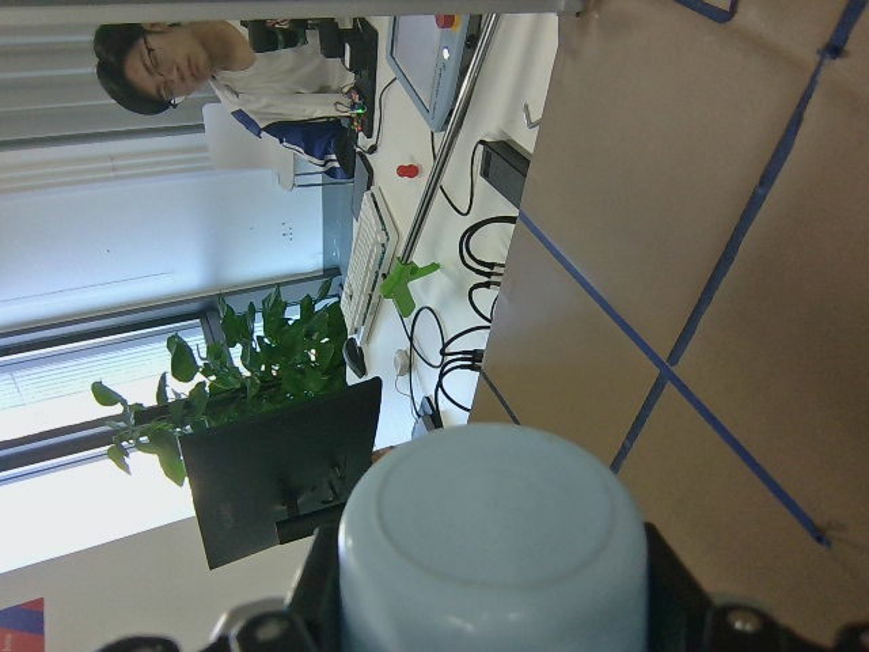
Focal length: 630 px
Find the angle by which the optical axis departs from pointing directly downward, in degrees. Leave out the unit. 68
